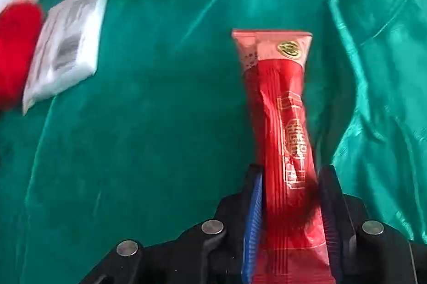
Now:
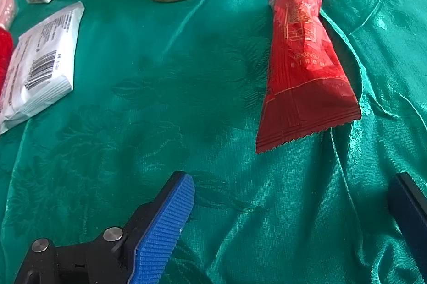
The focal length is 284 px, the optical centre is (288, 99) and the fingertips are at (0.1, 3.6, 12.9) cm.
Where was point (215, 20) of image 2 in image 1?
[232, 14]
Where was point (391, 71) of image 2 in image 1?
[393, 91]
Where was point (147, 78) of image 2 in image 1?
[163, 70]
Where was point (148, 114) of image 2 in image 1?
[160, 105]
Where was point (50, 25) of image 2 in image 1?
[78, 4]
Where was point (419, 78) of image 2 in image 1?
[420, 102]
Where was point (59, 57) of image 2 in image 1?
[83, 41]
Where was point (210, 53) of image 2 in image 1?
[223, 52]
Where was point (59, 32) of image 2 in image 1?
[86, 12]
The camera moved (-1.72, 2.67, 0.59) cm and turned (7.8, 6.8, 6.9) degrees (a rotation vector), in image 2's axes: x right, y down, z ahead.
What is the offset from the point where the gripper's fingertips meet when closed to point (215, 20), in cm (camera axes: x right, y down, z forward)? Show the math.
Match in image 1: (232, 14)
Lens distortion: small
With the camera's turn undone = (232, 14) rotated by (-7.8, -6.8, -6.9) degrees = (191, 62)
Disparity in y = 62 - 20 = 42 px
Pixels from centre = 62 - 99 = -37 px
Depth = (focal length × move down - pixels from centre × move ahead) / disparity = (284 × 2.67 - (-37) × 0.59) / 42 = (758.28 - (-21.83)) / 42 = 780.11 / 42 = 18.6 cm
Right of the camera ≈ -5.0 cm
Down from the camera ≈ -5.5 cm
Offset = (right, down, depth) - fingertips = (-5.0, -5.5, 18.6) - (0.1, 3.6, 12.9) = (-5.1, -9.1, 5.7) cm
Between the fingers? no
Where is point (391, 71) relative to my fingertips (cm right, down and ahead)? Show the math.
Match in image 1: (393, 91)
Lens distortion: small
With the camera's turn undone = (393, 91) rotated by (-7.8, -6.8, -6.9) degrees = (357, 119)
Disparity in y = 119 - 71 = 48 px
Pixels from centre = 119 - 99 = 20 px
Depth = (focal length × move down - pixels from centre × move ahead) / disparity = (284 × 2.67 - 20 × 0.59) / 48 = (758.28 - 11.8) / 48 = 746.48 / 48 = 15.6 cm
Right of the camera ≈ 5.9 cm
Down from the camera ≈ -1.6 cm
Offset = (right, down, depth) - fingertips = (5.9, -1.6, 15.6) - (0.1, 3.6, 12.9) = (5.8, -5.2, 2.7) cm
Between the fingers? no
